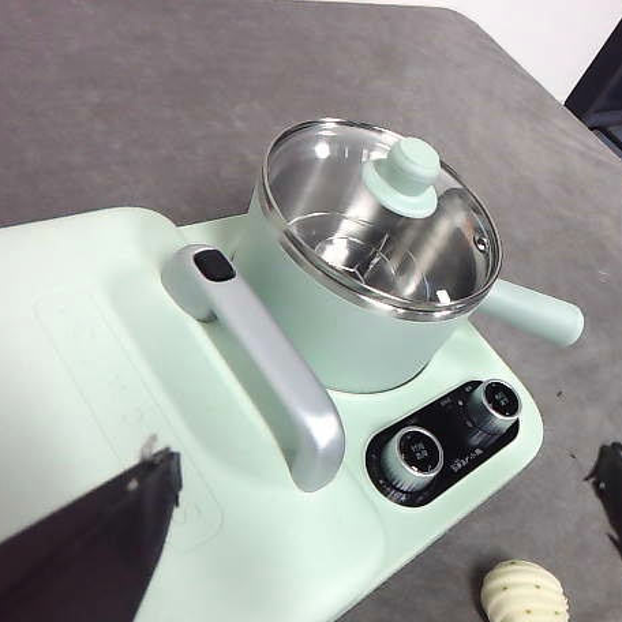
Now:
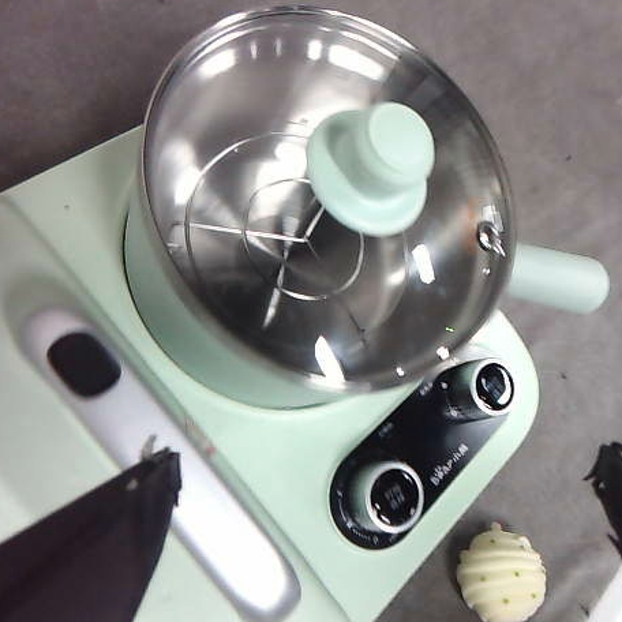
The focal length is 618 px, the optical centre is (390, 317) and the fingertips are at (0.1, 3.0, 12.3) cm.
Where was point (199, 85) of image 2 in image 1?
[295, 161]
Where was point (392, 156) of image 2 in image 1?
[414, 153]
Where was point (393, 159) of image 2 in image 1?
[415, 155]
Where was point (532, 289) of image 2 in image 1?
[513, 312]
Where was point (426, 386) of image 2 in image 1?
[445, 400]
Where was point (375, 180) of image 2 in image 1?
[405, 174]
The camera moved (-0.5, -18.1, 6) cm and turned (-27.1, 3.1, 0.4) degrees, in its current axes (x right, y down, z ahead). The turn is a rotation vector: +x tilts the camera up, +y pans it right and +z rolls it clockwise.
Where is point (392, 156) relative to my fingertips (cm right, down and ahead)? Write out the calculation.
Match in image 1: (414, 153)
Lens distortion: small
Without the rotation = (414, 153) rotated by (27.1, -3.1, -0.4) degrees = (379, -239)
Parallax in y = -239 - 156 = -395 px
Pixels from centre = -239 - 317 = -556 px
Depth = (focal length * move down - pixels from centre * move ahead) / parallax = (618 * (-18.1) - (-556) * 6) / (-395) = (-11185.8 - (-3336)) / (-395) = -7849.8 / (-395) = 19.9 cm
Right of the camera = (x - centre x) * depth / focal length = (392 - 390) * 19.9 / 618 = 0.1 cm
Down from the camera = (y - centre y) * depth / focal length = (156 - 317) * 19.9 / 618 = -5.2 cm
From the fingertips = (right, down, depth) - fingertips = (0.1, -5.2, 19.9) - (0.1, 3.0, 12.3) = (0.0, -8.2, 7.6) cm
Would the fingertips close on that exact spot? no
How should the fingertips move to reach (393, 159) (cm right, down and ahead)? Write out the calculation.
Match in image 1: (415, 155)
Lens distortion: small
Without the rotation = (415, 155) rotated by (27.1, -3.1, -0.4) degrees = (381, -235)
Parallax in y = -235 - 159 = -394 px
Pixels from centre = -235 - 317 = -552 px
Depth = (focal length * move down - pixels from centre * move ahead) / parallax = (618 * (-18.1) - (-552) * 6) / (-394) = (-11185.8 - (-3312)) / (-394) = -7873.8 / (-394) = 20.0 cm
Right of the camera = (x - centre x) * depth / focal length = (393 - 390) * 20.0 / 618 = 0.1 cm
Down from the camera = (y - centre y) * depth / focal length = (159 - 317) * 20.0 / 618 = -5.1 cm
From the fingertips = (right, down, depth) - fingertips = (0.1, -5.1, 20.0) - (0.1, 3.0, 12.3) = (0.0, -8.1, 7.7) cm
Would the fingertips close on that exact spot? no
